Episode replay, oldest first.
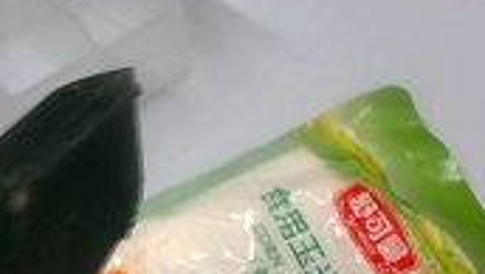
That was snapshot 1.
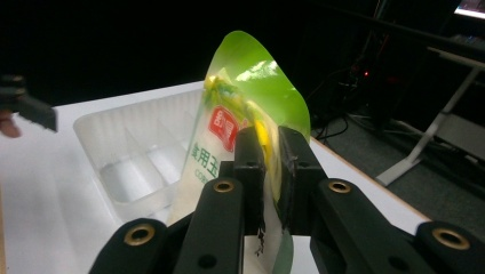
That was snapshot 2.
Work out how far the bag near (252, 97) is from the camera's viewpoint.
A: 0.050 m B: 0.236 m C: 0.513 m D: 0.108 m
D

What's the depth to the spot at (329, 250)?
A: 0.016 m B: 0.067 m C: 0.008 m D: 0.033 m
B

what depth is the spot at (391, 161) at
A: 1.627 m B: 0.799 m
A

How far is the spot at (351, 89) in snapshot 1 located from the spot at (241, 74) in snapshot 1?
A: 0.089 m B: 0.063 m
B

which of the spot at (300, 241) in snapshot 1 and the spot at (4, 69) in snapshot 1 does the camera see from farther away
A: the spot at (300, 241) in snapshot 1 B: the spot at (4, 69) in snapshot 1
B

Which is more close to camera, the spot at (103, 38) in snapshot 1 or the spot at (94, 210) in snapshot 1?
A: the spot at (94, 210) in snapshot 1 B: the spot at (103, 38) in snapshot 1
A

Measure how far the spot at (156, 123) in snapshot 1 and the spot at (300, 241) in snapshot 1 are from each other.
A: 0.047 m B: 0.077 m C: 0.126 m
C

